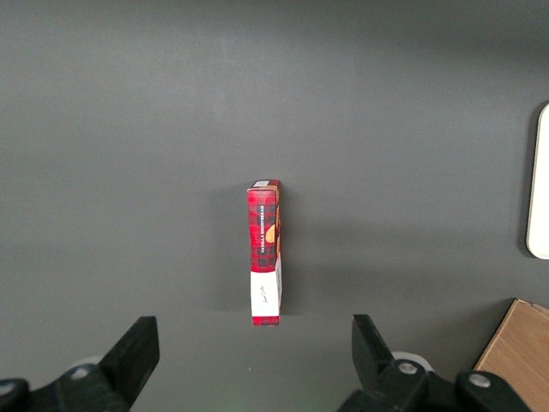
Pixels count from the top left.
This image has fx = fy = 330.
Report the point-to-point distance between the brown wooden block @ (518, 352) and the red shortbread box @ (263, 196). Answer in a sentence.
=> Measured in 3D, the distance from the brown wooden block @ (518, 352) to the red shortbread box @ (263, 196) is 49.8 cm.
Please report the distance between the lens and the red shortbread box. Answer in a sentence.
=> Relative to the camera, the red shortbread box sits at a depth of 44.6 cm.
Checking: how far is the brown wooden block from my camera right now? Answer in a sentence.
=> The depth of the brown wooden block is 54.7 cm.
